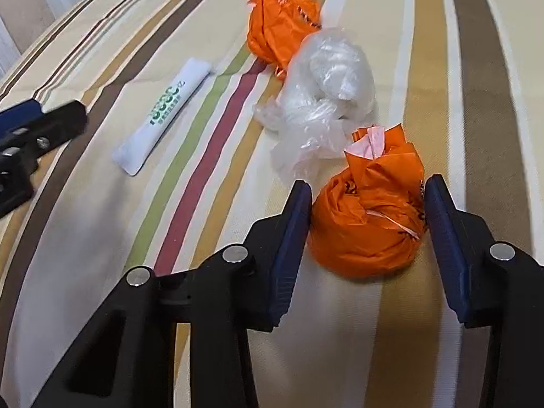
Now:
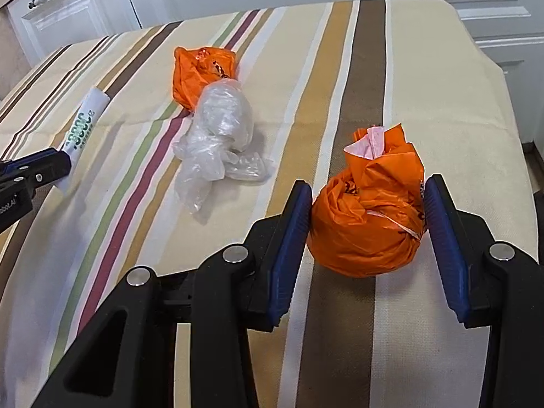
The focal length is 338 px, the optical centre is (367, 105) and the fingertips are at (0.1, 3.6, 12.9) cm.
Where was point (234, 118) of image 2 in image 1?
[357, 77]
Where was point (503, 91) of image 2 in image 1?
out of view
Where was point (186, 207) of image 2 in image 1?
[279, 190]
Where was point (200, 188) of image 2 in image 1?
[308, 169]
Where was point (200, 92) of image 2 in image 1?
[296, 42]
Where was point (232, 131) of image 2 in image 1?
[356, 95]
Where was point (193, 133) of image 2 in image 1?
[289, 94]
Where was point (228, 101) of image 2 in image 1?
[348, 56]
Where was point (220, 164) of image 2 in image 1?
[343, 137]
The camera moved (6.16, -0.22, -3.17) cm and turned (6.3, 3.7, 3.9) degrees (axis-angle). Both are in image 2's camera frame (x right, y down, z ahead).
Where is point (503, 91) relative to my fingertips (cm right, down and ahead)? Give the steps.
Match in image 1: out of view, so can't triangulate
Depth by eye ≈ 24.5 cm
Right of the camera ≈ 10.4 cm
Down from the camera ≈ -1.1 cm
From the fingertips = (right, down, depth) − fingertips = (10.4, -1.1, 24.5) − (0.1, 3.6, 12.9) = (10.3, -4.7, 11.6) cm
Between the fingers? no
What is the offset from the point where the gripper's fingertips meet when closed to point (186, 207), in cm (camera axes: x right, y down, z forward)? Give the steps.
Match in image 1: (279, 190)
Lens distortion: too large to triangulate
Depth by eye ≈ 17.7 cm
Right of the camera ≈ -11.0 cm
Down from the camera ≈ 6.2 cm
From the fingertips = (right, down, depth) − fingertips = (-11.0, 6.2, 17.7) − (0.1, 3.6, 12.9) = (-11.1, 2.6, 4.8) cm
Between the fingers? no
